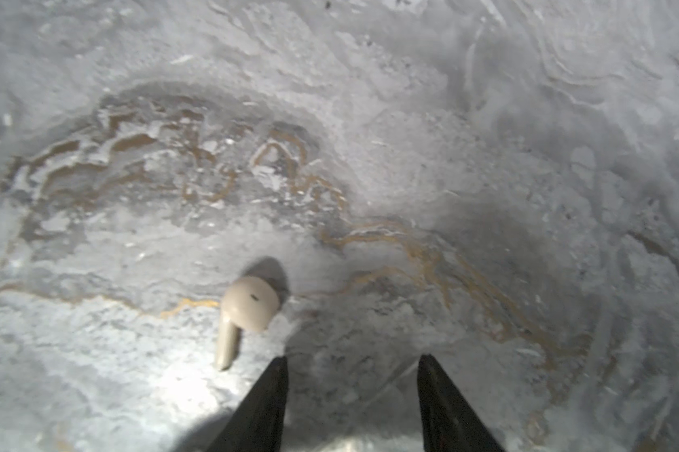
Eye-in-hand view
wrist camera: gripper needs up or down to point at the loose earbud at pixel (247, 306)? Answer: Up.
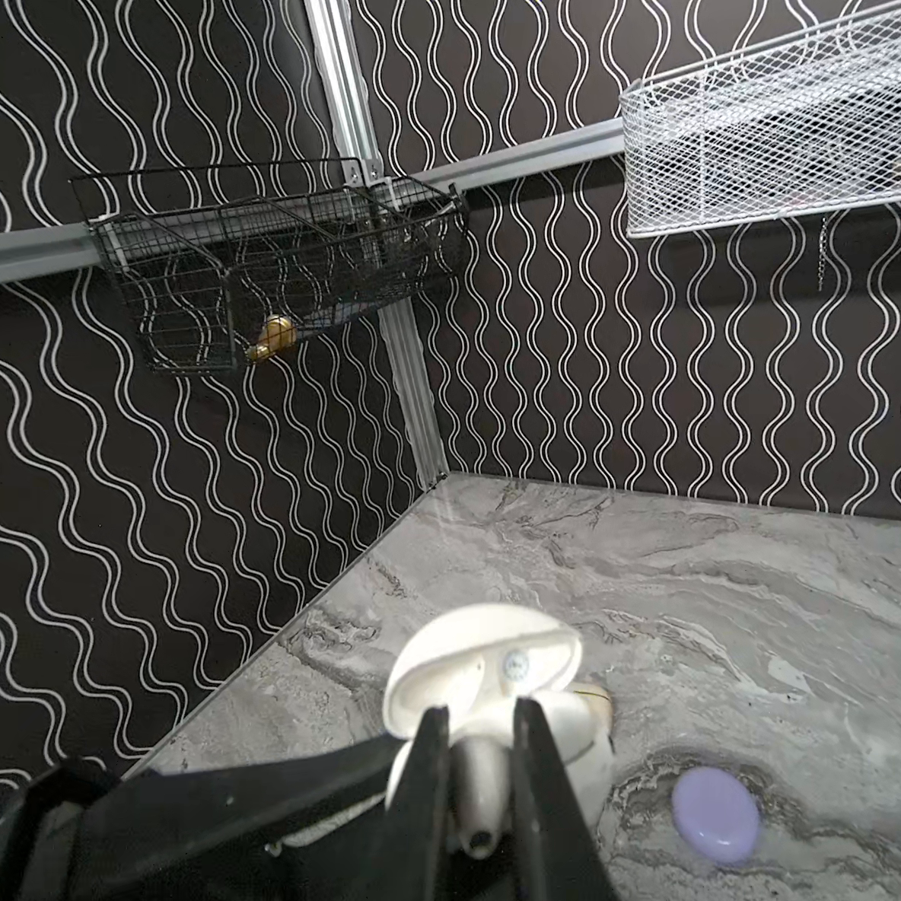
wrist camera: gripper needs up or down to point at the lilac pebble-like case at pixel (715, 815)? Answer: Down.
